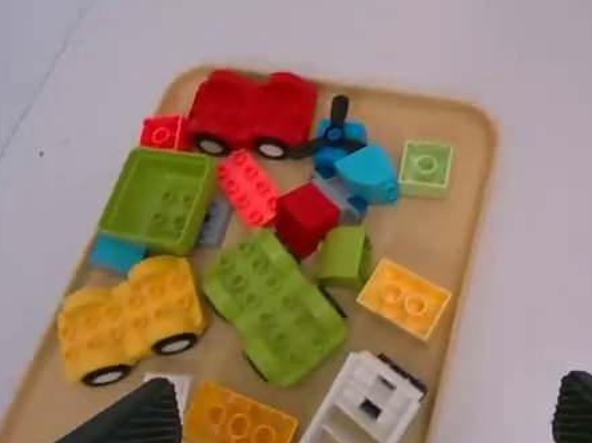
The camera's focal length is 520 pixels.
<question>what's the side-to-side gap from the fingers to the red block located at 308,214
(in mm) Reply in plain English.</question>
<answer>Something like 38 millimetres to the left.</answer>
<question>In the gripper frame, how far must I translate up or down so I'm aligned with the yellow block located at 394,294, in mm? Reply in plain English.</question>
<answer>The up/down offset of the yellow block located at 394,294 from the tool axis, in the gripper frame, is 108 millimetres down.</answer>
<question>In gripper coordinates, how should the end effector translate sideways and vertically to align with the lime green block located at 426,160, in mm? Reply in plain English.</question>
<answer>Shift 41 millimetres to the right and 48 millimetres down.</answer>
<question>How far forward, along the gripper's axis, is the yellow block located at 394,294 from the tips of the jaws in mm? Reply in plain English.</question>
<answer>Close to 192 millimetres.</answer>
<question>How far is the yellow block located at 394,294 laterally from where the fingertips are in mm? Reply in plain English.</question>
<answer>Probably 17 millimetres to the right.</answer>
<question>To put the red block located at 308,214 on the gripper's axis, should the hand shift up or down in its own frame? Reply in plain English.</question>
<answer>For pointing at the red block located at 308,214, the required vertical shift in the tool frame is down.</answer>
